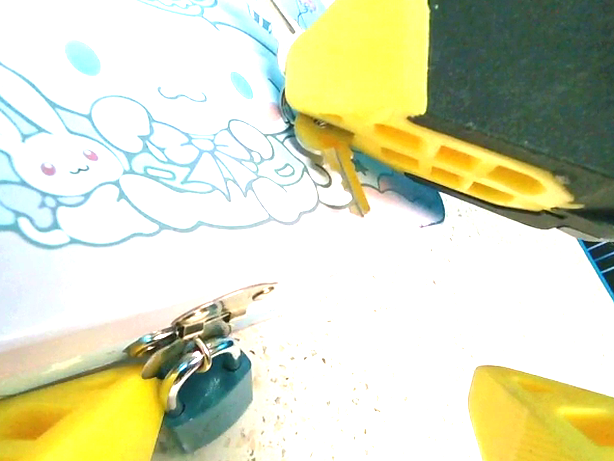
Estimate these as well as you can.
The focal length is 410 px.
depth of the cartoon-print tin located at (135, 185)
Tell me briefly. Approximately 0.062 m.
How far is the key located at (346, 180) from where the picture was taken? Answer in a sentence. It's roughly 0.086 m from the lens.
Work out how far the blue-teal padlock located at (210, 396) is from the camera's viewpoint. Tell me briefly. Approximately 0.100 m.
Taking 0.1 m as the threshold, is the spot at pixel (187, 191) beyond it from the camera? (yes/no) No
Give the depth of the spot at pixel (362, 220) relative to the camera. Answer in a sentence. I'd say 0.092 m.
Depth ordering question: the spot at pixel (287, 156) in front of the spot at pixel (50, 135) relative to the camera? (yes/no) No
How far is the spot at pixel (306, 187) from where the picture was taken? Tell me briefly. Looks like 0.087 m.
